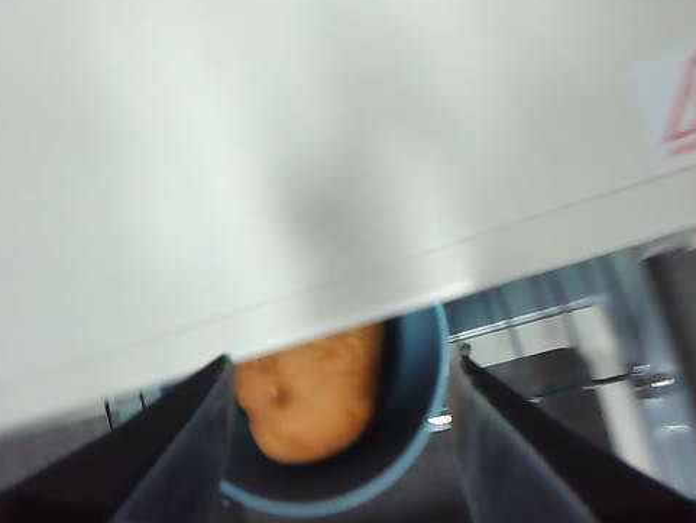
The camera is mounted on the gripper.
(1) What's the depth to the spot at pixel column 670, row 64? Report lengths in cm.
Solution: 14.2 cm
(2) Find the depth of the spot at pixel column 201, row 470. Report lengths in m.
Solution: 0.106 m
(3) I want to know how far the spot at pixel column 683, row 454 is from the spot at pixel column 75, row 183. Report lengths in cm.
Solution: 30.3 cm
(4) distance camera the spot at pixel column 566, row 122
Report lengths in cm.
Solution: 15.0 cm
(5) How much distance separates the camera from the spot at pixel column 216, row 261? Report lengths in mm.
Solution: 180 mm
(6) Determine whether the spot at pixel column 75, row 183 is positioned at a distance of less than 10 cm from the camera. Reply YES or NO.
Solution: NO
